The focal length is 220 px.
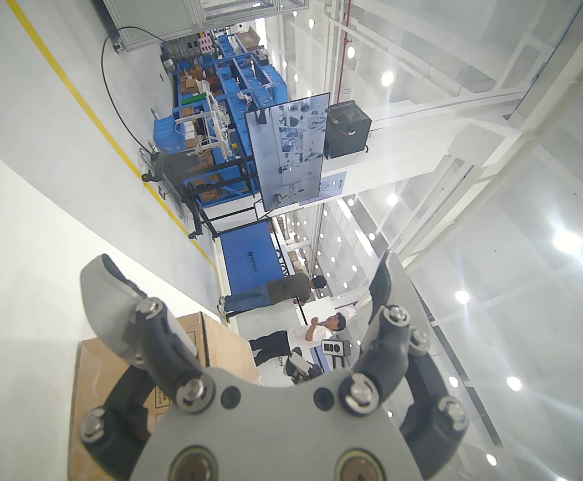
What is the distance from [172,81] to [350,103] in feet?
11.081

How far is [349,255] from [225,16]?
5645mm

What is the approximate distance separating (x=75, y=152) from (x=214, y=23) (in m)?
2.102

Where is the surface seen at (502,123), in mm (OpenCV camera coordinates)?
(3744, -2029, 3320)

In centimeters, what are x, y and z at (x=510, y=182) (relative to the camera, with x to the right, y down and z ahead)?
(404.7, -108.5, 352.6)

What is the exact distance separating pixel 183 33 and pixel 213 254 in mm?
2860

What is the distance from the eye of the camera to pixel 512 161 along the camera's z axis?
3.501 m

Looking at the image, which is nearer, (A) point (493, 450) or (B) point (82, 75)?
(B) point (82, 75)

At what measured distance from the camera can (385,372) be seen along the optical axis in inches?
2.49

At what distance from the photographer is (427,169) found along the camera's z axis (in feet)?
12.909

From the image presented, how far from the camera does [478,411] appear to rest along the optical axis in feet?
13.677

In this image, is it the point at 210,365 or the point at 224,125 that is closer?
the point at 210,365

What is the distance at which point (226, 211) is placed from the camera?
347.0 cm

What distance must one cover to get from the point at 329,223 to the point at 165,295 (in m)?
6.067

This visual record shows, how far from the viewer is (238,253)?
3803 millimetres

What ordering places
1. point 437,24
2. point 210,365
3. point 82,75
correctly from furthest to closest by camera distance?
1. point 437,24
2. point 82,75
3. point 210,365

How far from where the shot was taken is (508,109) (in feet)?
11.365

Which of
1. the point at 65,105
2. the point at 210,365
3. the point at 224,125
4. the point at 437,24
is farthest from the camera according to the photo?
the point at 437,24

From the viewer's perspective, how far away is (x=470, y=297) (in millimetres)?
4288

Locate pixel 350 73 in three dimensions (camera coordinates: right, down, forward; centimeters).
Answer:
(153.1, -363.5, 446.3)

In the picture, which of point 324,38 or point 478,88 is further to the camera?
point 324,38

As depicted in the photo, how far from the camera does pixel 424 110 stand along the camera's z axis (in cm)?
345.6

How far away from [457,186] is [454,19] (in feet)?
8.955
